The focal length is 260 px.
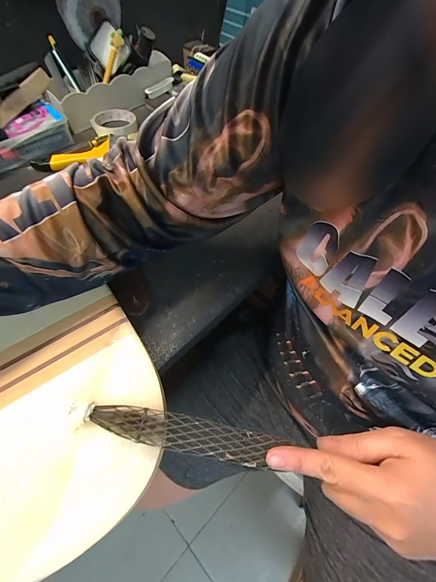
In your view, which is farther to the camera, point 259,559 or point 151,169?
point 259,559

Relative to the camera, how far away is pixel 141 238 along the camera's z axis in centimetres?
28.8

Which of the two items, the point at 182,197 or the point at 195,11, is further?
the point at 195,11

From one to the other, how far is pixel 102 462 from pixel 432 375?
292 mm

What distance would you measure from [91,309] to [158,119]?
7.99 inches

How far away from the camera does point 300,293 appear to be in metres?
0.289

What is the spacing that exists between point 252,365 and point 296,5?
0.419 m

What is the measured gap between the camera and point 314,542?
0.391 metres

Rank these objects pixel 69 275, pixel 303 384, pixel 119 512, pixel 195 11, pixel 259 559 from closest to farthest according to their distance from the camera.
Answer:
pixel 119 512
pixel 69 275
pixel 303 384
pixel 195 11
pixel 259 559

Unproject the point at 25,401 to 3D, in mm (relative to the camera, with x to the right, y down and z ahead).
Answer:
(-177, 101, 239)

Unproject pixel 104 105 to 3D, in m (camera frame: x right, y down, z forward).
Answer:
(-0.227, -0.373, 0.521)

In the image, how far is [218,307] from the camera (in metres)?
0.329

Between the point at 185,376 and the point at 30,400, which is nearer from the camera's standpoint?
the point at 30,400

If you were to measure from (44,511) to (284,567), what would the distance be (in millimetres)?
879

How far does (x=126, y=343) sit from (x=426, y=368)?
0.921ft

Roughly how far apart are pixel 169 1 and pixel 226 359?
721mm

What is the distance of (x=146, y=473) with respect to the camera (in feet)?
0.730

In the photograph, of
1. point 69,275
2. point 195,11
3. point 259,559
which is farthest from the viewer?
point 259,559

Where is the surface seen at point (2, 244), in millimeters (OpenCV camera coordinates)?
(-182, -39, 219)

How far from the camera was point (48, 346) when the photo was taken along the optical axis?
26.3 cm

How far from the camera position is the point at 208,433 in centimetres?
23.3

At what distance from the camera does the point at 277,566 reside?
0.741 m

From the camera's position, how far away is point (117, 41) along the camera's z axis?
49.7 centimetres
